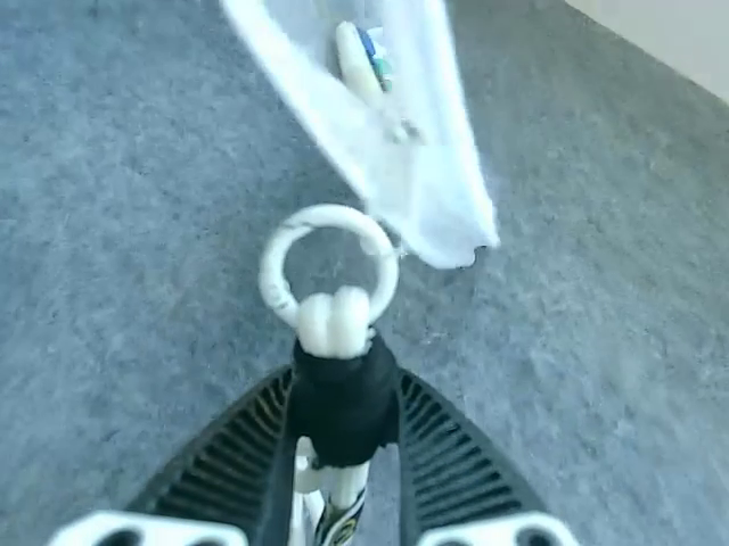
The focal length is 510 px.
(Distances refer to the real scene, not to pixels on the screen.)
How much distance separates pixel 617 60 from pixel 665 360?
0.277 m

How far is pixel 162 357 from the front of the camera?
8.78 inches

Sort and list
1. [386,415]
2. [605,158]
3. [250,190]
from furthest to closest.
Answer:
[605,158]
[250,190]
[386,415]

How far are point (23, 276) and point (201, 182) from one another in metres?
0.094

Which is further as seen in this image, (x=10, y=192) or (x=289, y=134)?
(x=289, y=134)

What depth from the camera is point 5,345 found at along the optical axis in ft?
0.705

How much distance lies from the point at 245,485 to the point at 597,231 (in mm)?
275

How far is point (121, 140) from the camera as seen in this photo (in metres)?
0.287

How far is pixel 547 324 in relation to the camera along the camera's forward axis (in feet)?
0.849

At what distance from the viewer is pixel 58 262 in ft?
0.786

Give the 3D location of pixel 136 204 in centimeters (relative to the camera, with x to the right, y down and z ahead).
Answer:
(-12.4, -3.6, 26.4)

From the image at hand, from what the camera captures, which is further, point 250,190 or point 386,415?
point 250,190

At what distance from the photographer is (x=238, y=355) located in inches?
8.97

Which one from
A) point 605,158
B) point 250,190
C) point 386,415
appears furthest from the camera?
point 605,158

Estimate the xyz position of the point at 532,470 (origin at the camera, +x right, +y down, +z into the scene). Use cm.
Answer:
(6.6, 8.4, 21.9)

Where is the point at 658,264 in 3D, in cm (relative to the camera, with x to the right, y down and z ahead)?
(16.3, -0.5, 29.9)

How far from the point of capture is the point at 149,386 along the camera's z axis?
0.216 meters

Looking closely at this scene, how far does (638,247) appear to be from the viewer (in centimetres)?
30.4

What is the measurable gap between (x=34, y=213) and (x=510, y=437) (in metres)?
0.249

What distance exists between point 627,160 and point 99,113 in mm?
333

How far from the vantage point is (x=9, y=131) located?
27.8cm

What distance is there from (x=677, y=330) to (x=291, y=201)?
21.7cm
